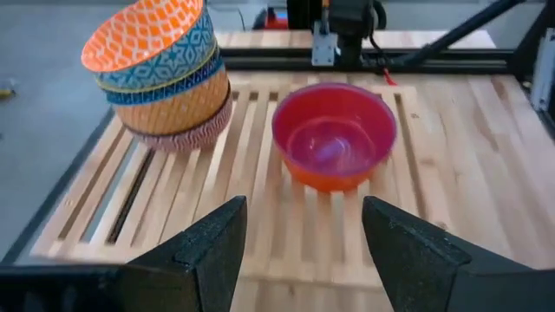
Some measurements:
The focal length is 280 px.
Q1. Give the depth of the red bowl at <334, 138> relative to the camera.
(a) 0.202 meters
(b) 0.307 meters
A1. b

Q2. Is the orange lattice bowl at <142, 31> beyond where the jaws end up after a 0.15 meters advance along their pointing direction?
(a) No
(b) Yes
A2. b

Q3. Given the wrist camera frame, should the end effector be moved up or down to point directly at the orange lattice bowl at <142, 31>?
(a) down
(b) up
A3. b

